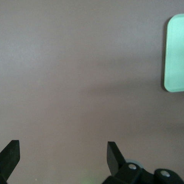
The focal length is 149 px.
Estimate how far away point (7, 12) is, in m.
0.49
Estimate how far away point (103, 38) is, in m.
0.51
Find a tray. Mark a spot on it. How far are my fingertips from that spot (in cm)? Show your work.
Where the fingertips would meet: pixel (63, 149), depth: about 16.4 cm
Tray: pixel (179, 57), depth: about 53.0 cm
Forward = object depth - fingertip depth = 53.0 - 16.4 = 36.6 cm
Right of the fingertips: about 39.3 cm
Down from the fingertips: about -19.2 cm
Distance = sqrt(forward^2 + right^2 + down^2) = sqrt(36.6^2 + 39.3^2 + (-19.2)^2) = 57.0 cm
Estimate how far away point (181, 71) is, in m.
0.54
